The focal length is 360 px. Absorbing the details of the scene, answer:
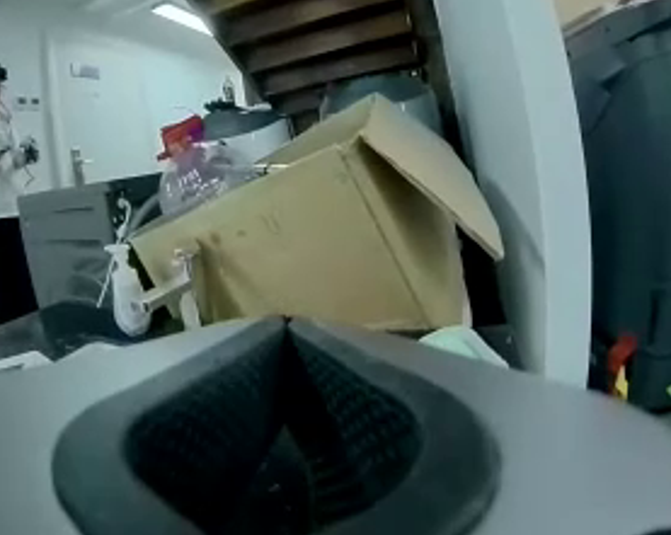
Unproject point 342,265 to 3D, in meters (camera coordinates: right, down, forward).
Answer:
(0.011, -0.003, 0.551)

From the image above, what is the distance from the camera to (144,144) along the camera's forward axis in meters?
3.03

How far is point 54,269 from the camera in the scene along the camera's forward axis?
101.2 cm

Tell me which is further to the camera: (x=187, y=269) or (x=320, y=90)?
(x=320, y=90)

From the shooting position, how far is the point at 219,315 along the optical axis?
0.69m

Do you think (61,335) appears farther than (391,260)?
Yes

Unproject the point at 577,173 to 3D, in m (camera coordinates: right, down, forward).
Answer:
(0.454, -0.147, 0.614)

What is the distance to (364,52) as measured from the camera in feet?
7.11

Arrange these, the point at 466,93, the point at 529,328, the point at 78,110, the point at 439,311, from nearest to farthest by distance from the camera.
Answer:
the point at 439,311
the point at 529,328
the point at 466,93
the point at 78,110

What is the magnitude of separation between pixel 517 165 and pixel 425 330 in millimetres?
475

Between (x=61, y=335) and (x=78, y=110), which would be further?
(x=78, y=110)

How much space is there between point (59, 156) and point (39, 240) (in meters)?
1.77

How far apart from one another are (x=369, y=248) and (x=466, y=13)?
3.079ft

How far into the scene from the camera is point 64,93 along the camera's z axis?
7.077ft

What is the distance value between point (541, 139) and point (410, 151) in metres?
0.28

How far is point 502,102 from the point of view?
2.606 feet

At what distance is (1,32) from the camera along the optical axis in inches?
61.39

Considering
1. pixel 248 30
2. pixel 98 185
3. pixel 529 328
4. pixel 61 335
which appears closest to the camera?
pixel 61 335

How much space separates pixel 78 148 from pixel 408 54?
2602 mm

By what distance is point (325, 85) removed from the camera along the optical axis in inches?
93.31

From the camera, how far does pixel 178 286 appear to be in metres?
0.58

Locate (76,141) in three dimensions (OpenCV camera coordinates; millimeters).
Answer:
(-2043, -869, 2346)

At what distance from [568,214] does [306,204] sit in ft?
1.64
